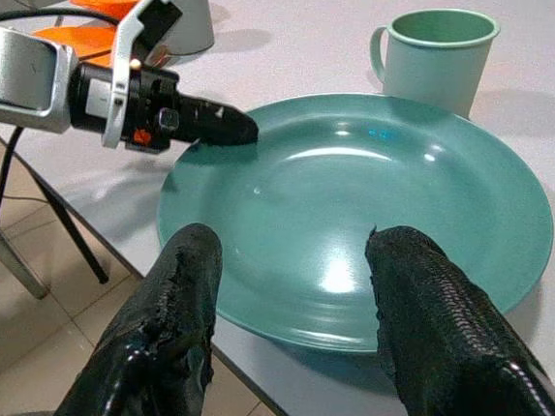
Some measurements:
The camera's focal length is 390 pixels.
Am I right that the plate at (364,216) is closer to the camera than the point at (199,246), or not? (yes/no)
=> No
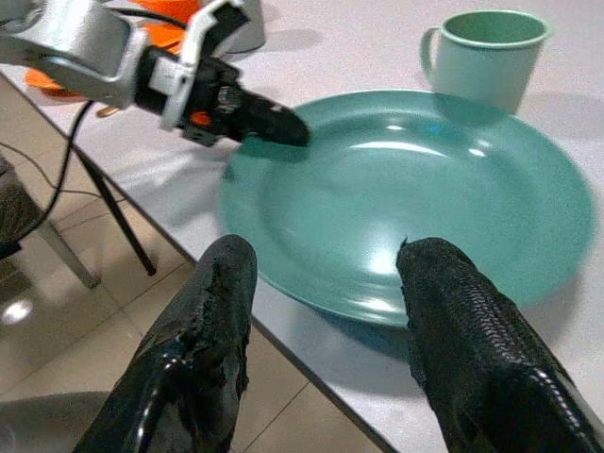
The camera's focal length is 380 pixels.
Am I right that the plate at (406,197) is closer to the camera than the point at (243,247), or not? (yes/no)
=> No
